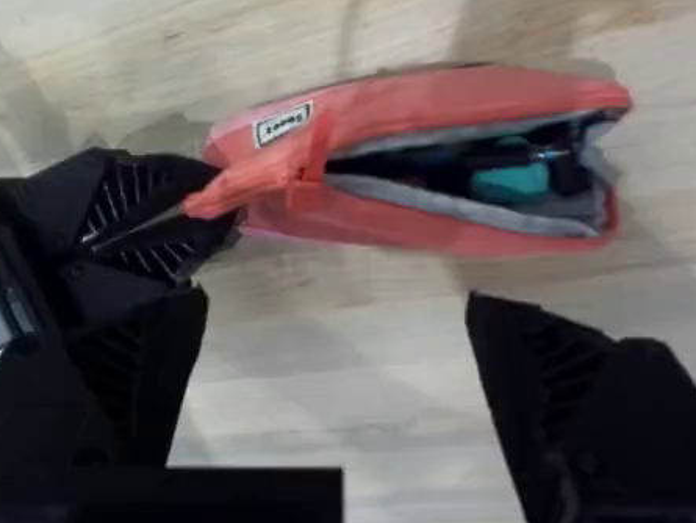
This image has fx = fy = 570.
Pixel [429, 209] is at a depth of 0.275 metres.
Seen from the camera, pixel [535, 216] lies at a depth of 0.271 metres.
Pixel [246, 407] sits 0.434 metres from the camera.
